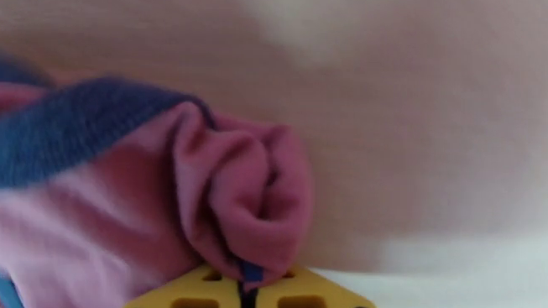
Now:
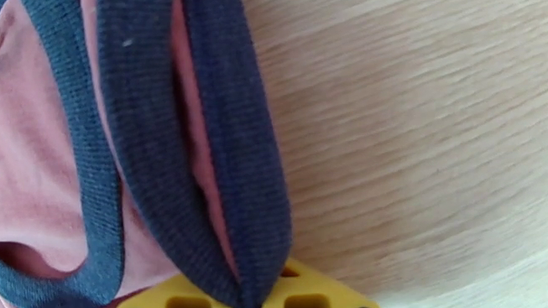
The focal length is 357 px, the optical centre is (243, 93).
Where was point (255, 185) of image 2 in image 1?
moved
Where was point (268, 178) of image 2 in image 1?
moved
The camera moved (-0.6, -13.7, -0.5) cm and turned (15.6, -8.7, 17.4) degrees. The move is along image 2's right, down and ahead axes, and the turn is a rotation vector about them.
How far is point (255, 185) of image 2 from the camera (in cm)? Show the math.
Match in image 1: it moved, so can't triangulate
Depth: about 7.0 cm
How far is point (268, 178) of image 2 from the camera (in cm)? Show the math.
Match in image 1: it moved, so can't triangulate
Depth: about 7.1 cm
